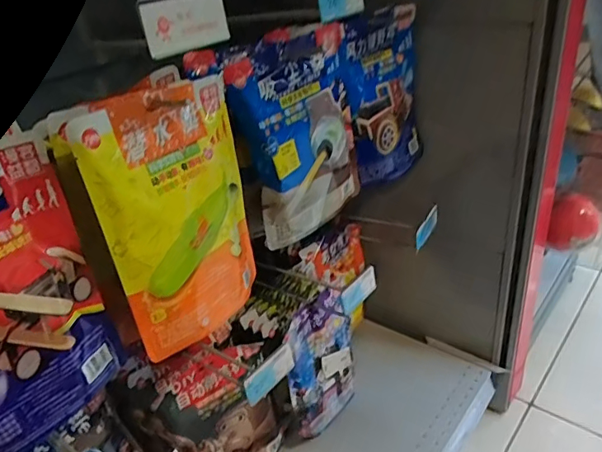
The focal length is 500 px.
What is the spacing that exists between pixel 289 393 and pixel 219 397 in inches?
5.73

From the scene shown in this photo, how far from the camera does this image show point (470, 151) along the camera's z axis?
95.4 cm

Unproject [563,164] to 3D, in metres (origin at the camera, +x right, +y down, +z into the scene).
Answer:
(0.519, -0.121, 0.979)

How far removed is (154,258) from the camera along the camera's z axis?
1.611 ft

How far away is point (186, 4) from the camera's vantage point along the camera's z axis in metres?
0.390

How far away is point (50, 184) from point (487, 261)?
892mm

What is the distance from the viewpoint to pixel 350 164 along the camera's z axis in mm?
776

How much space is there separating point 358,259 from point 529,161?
16.57 inches

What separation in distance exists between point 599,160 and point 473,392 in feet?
1.707

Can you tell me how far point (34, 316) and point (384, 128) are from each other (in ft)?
1.945

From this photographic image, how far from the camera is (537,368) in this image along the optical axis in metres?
1.553

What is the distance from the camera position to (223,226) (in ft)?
1.845

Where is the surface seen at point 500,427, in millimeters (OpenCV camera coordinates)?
(444, 447, 1099)

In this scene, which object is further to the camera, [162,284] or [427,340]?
[427,340]

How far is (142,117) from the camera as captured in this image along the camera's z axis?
0.468 m

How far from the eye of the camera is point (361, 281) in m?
0.736

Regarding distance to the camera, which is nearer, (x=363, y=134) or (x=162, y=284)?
(x=162, y=284)

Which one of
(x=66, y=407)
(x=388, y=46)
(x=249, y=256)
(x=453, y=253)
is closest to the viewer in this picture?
(x=66, y=407)

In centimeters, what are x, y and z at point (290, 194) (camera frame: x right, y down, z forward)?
(-1.4, -4.3, 67.6)

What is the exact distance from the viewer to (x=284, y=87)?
0.614 metres

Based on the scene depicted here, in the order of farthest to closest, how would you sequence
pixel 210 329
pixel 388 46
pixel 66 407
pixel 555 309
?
pixel 555 309
pixel 388 46
pixel 210 329
pixel 66 407

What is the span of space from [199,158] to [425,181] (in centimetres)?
68.0

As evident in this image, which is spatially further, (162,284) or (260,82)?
(260,82)
